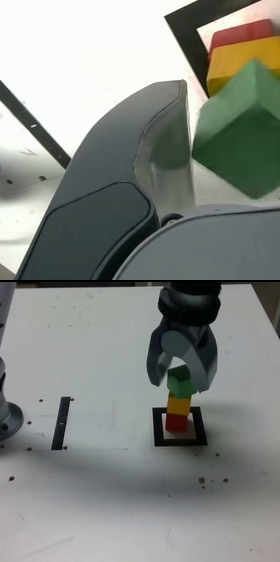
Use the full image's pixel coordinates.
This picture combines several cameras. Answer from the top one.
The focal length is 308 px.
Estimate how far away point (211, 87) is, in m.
0.159
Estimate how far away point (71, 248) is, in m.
0.062
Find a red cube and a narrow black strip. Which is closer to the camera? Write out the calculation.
Red cube: at (241, 34), depth ≈ 20.6 cm
Narrow black strip: at (13, 107), depth ≈ 29.9 cm
Depths: 20.6 < 29.9
Closer to the camera: red cube
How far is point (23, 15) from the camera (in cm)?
24.1
